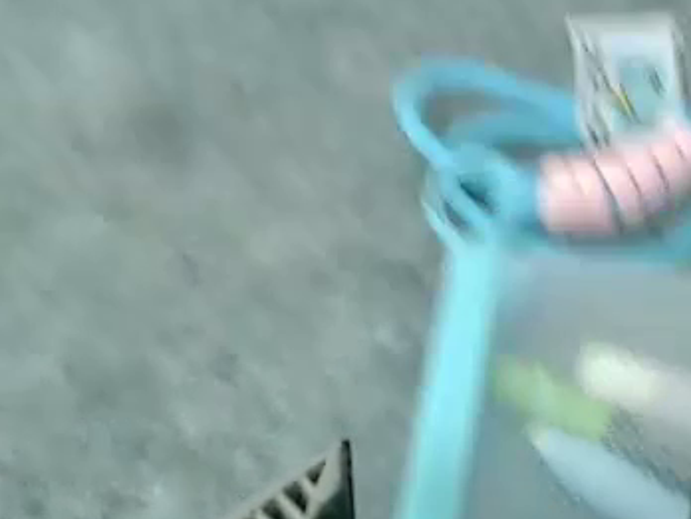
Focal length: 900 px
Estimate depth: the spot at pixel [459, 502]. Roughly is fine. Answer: Around 16 cm.
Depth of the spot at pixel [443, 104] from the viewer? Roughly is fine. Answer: Around 20 cm.
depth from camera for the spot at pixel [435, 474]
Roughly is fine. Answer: The camera is 16 cm from the spot at pixel [435, 474].
